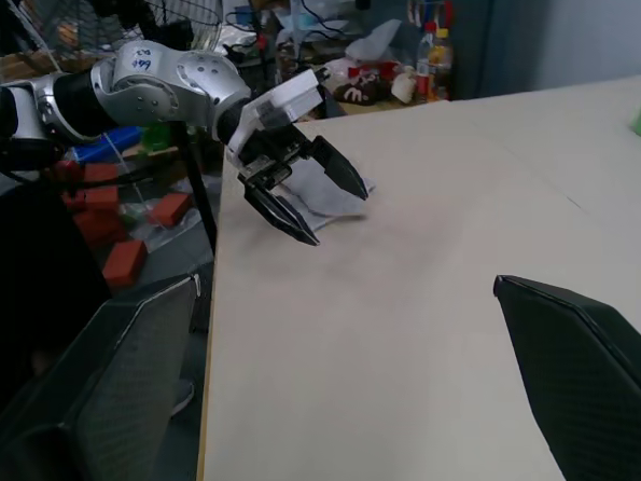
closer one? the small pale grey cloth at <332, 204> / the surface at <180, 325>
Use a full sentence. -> Depth-wise, of the small pale grey cloth at <332, 204> and the surface at <180, 325>, the nearer is the surface at <180, 325>.
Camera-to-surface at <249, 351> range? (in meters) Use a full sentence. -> In this image, the depth of the surface at <249, 351> is roughly 0.320 meters.
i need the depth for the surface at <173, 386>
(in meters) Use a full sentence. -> In this image, the depth of the surface at <173, 386> is roughly 0.085 meters.
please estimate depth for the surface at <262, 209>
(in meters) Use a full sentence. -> The range from the camera to the surface at <262, 209> is 0.341 meters.
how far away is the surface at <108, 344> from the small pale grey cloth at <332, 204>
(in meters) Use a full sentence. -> The estimated distance from the surface at <108, 344> to the small pale grey cloth at <332, 204> is 0.393 meters.
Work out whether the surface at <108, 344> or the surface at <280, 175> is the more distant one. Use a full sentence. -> Comparing how far the surface at <108, 344> and the surface at <280, 175> are from the camera, the farther is the surface at <280, 175>.
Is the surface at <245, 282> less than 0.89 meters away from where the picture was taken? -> yes
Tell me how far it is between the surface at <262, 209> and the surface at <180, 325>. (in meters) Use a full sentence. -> In the real scene, the surface at <262, 209> and the surface at <180, 325> are separated by 0.255 meters, point to point.
